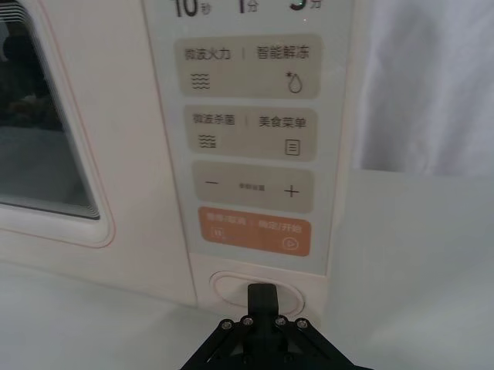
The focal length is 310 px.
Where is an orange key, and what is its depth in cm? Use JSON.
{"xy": [254, 230], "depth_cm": 15.5}
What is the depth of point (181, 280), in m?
0.194
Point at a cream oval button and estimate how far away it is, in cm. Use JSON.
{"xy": [228, 287], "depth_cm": 18.2}
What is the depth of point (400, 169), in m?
0.459
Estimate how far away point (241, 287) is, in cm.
17.9
